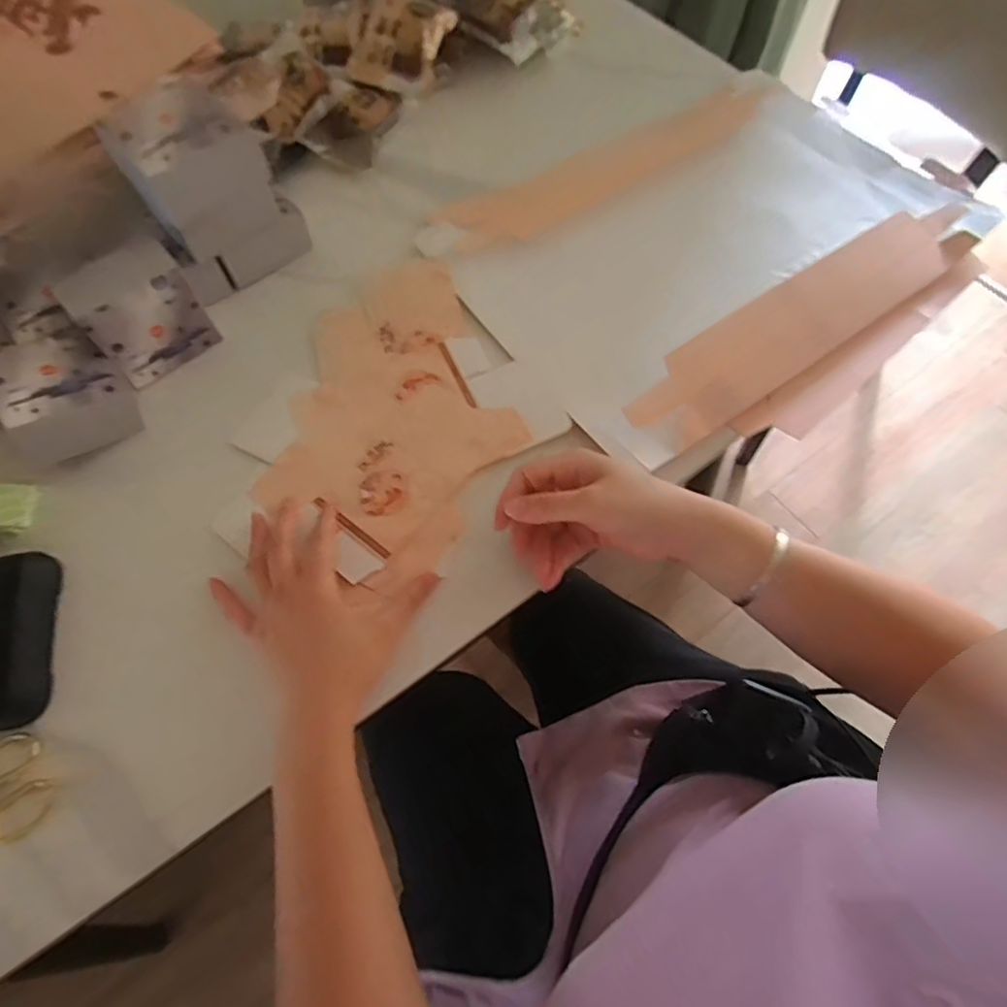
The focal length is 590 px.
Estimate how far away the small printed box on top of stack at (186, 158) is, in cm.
49.7
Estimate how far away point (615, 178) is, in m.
0.65
